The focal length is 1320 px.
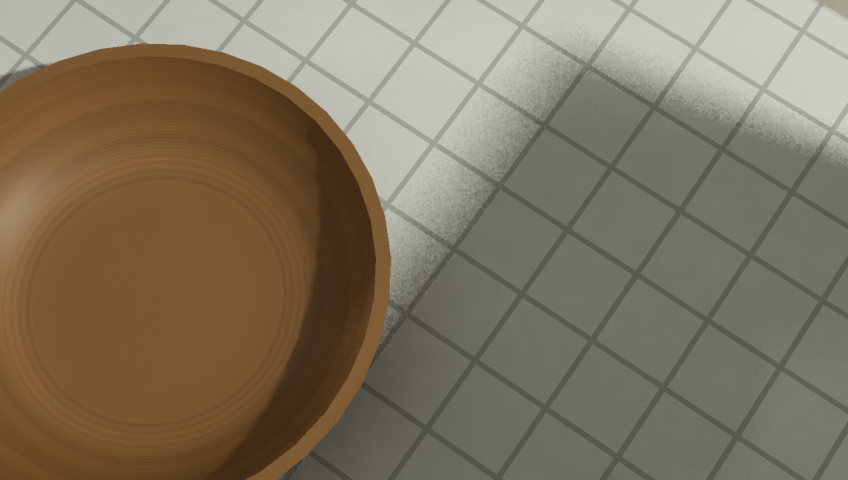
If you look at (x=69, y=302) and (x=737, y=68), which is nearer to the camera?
(x=69, y=302)

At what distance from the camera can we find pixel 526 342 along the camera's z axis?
0.919ft

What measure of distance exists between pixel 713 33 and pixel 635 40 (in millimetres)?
18

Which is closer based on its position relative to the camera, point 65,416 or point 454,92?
point 65,416

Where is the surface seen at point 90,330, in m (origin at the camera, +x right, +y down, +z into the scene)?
(-0.070, 0.019, 0.278)

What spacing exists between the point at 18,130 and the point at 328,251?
7.0 centimetres

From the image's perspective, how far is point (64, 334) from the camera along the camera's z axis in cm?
27.7

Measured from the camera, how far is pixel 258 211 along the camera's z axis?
28.5cm

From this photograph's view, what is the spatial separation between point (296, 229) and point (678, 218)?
0.272 ft

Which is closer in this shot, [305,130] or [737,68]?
[305,130]

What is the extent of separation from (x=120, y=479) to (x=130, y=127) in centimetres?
7.6

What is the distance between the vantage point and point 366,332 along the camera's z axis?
0.845 feet

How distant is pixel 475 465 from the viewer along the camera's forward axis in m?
0.272

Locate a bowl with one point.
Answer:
[179,269]

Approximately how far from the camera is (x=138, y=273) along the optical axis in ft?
0.924

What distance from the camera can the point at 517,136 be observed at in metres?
0.295

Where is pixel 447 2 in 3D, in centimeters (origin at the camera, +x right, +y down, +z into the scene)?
(0.5, -5.5, 30.6)

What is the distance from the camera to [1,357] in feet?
0.897
